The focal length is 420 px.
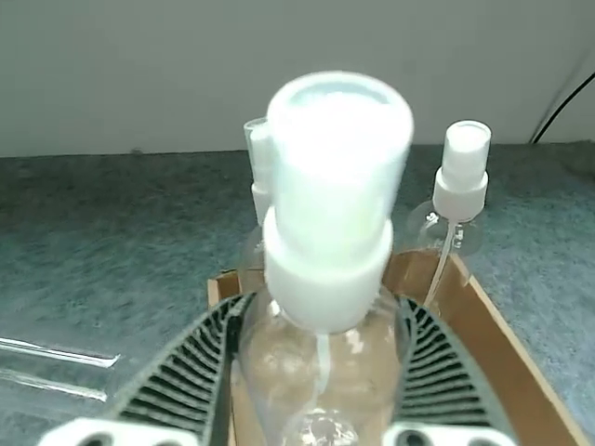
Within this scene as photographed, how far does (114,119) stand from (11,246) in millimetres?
135

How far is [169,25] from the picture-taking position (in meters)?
0.325

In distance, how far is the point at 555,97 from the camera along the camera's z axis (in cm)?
43.7

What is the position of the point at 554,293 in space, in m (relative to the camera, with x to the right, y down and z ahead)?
(0.179, 0.051, 0.306)

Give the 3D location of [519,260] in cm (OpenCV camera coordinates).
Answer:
(16.5, 2.9, 32.9)

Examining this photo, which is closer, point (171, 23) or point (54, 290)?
point (54, 290)

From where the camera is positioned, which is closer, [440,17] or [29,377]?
[29,377]

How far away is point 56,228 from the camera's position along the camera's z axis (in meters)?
0.309

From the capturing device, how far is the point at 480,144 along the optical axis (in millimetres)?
172

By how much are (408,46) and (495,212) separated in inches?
6.51

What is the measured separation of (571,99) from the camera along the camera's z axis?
0.444 metres

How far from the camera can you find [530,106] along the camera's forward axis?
1.445 feet

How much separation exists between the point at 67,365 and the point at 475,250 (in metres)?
0.228

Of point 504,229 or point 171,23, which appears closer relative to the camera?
point 171,23

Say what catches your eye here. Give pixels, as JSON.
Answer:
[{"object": "clear bottle", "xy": [321, 362]}]

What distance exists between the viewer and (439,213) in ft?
0.664

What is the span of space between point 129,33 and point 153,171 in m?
0.110

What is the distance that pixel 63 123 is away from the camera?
36.0 centimetres
